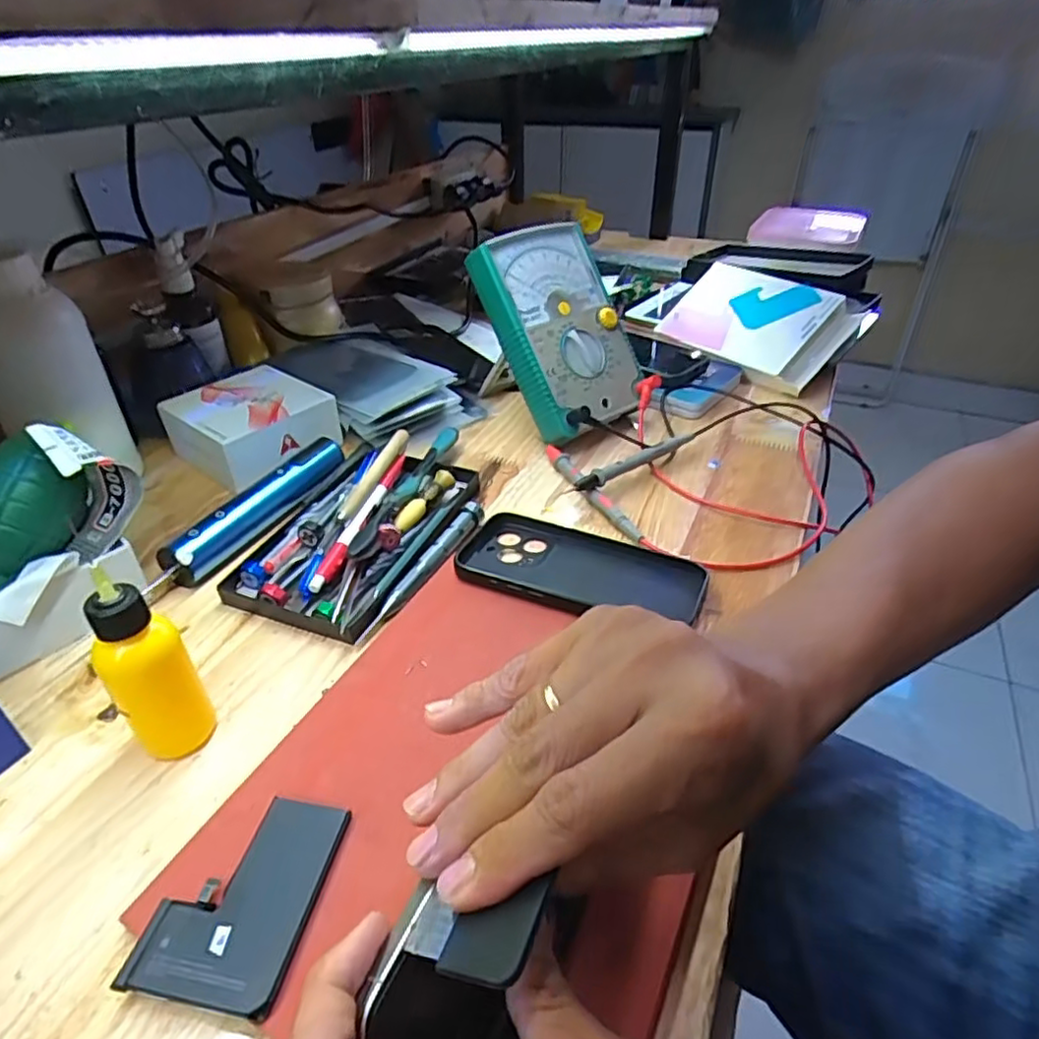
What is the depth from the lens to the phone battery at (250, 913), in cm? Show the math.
Opposite edges: (276, 797), (190, 1005)
Actual span parallel to the image plane ≈ 8.8 cm
Span in the image = √((276 − 190)² + (1005 − 797)²) = 225 px
Focal length ≈ 660 px
Depth = focal length × actual span / span in the image = 660 × 8.8 / 225 = 25.8 cm
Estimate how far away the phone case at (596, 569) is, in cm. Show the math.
Opposite edges: (467, 542), (703, 607)
Actual span parallel to the image plane ≈ 15.2 cm
Span in the image = √((703 − 467)² + (607 − 542)²) = 245 px
Depth = focal length × actual span / span in the image = 660 × 15.2 / 245 = 40.9 cm
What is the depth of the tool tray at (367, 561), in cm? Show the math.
Opposite edges: (250, 613), (456, 430)
Actual span parallel to the image plane ≈ 18.6 cm
Span in the image = √((456 − 250)² + (613 − 430)²) = 276 px
Depth = focal length × actual span / span in the image = 660 × 18.6 / 276 = 44.5 cm
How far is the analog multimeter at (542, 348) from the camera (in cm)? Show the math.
Opposite edges: (521, 229), (605, 423)
Actual span parallel to the image plane ≈ 17.3 cm
Span in the image = √((605 − 521)² + (423 − 229)²) = 211 px
Depth = focal length × actual span / span in the image = 660 × 17.3 / 211 = 54.1 cm
